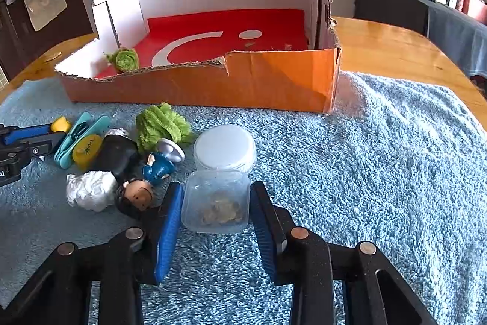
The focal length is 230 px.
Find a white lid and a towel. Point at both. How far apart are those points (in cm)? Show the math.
White lid: pixel (225, 148), depth ≈ 14.0 cm
Towel: pixel (386, 172), depth ≈ 11.5 cm
Difference across the image ≈ 10.3 cm
Depth difference = 14.0 - 11.5 = 2.5 cm
Distance = √(difference across the image² + depth difference²) = √(10.3² + 2.5²) = 10.6 cm
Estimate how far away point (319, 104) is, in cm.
15.8
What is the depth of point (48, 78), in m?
0.32
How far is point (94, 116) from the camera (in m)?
0.21
